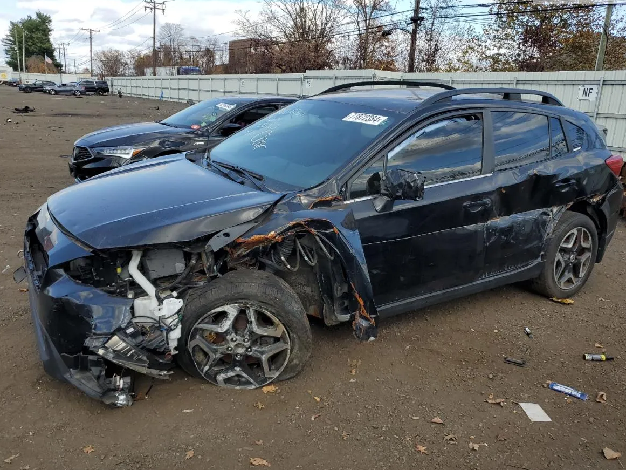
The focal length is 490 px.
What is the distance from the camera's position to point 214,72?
192 feet

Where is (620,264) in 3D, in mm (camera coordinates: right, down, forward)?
(3658, 346, 5865)

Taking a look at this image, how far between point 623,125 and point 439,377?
1214cm

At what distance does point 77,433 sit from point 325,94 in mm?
3329

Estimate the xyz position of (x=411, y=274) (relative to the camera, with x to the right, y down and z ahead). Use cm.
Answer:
(69, 28, 346)

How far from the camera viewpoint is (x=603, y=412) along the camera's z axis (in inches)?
122

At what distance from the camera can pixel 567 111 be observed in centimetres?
452

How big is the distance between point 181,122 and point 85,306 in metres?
5.90

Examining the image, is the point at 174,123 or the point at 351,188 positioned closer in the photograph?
the point at 351,188

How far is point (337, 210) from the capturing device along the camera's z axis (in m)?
3.11

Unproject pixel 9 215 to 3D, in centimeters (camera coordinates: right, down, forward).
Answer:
(-410, -26, 669)

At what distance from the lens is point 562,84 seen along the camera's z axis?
45.2 feet

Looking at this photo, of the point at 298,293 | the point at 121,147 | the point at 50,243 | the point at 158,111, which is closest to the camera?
the point at 50,243

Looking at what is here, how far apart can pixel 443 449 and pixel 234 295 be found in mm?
1440

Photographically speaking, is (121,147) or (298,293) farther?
(121,147)

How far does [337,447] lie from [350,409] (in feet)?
1.13

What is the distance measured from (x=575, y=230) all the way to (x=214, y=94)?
3268cm

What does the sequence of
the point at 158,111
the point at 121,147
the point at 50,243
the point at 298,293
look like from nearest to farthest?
the point at 50,243 < the point at 298,293 < the point at 121,147 < the point at 158,111

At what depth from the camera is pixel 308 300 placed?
3.32 m

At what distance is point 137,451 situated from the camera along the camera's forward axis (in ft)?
8.43

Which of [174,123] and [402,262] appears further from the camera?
[174,123]

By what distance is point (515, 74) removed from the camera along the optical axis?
48.3ft

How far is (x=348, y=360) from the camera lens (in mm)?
3526
